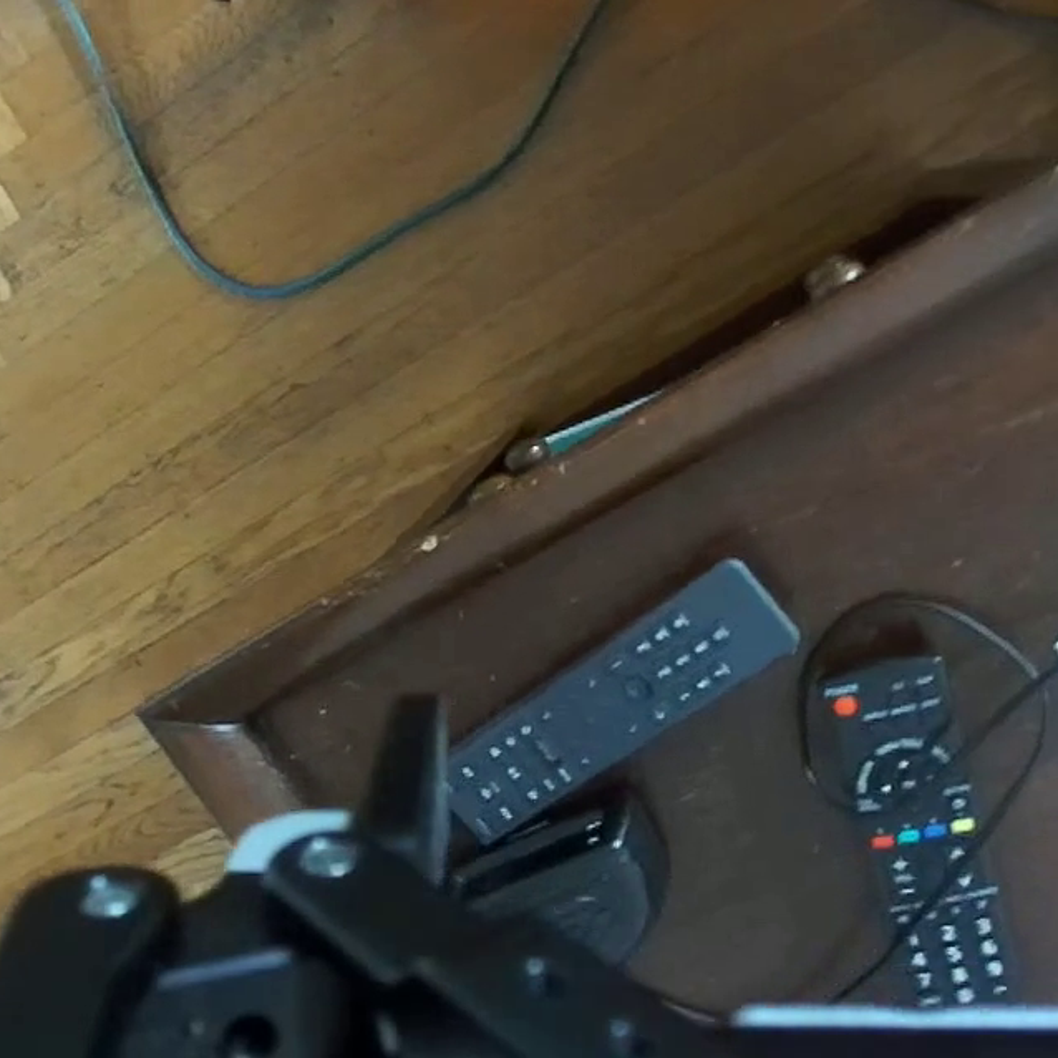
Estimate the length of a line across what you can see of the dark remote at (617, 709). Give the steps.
Physical span ~ 4.6 cm
Opposite edges: (583, 657), (643, 747)
Span in the image = sqrt((643 - 583)**2 + (747 - 657)**2) = 108 px
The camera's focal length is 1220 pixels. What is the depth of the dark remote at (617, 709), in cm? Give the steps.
Distance from the camera = focal length * physical span / span in the image = 1220 * 4.6 / 108 = 52.0 cm
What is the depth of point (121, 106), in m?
1.145
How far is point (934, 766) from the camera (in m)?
0.484
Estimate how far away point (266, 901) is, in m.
0.112
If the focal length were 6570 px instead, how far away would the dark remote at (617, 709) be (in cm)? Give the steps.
Distance from the camera = focal length * physical span / span in the image = 6570 * 4.6 / 108 = 279.8 cm
